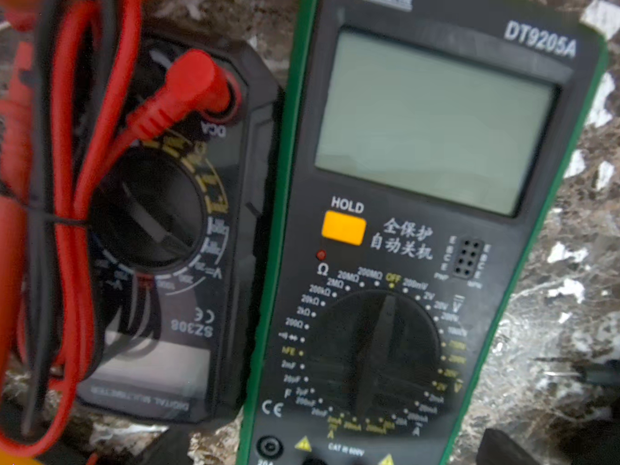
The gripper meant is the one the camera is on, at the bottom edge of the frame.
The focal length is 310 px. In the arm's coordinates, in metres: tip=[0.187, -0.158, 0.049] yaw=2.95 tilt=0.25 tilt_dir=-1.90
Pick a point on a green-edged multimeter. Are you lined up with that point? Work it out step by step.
Green-edged multimeter: at (441, 92)
Spot straight below the gripper: (330, 418)
Gap right in the picture ≈ 0.030 m
Gap up in the picture ≈ 0.097 m
Picture right, in the arm's axes = (cos(yaw), sin(yaw)) = (cos(2.95), sin(2.95)) = (-0.982, 0.190)
Picture up, in the arm's axes = (-sin(yaw), cos(yaw)) = (-0.190, -0.982)
Move = gap right × picture right + gap up × picture up = 0.030 × (-0.982, 0.190) + 0.097 × (-0.190, -0.982) = (-0.048, -0.090) m
New position = tip + move = (0.187, -0.158) + (-0.048, -0.090) = (0.139, -0.248) m
Distance to move = √((-0.048)² + (-0.090)²) = 0.102 m
Lined up (within 0.02 m)? 0.102 ≥ 0.02, so no
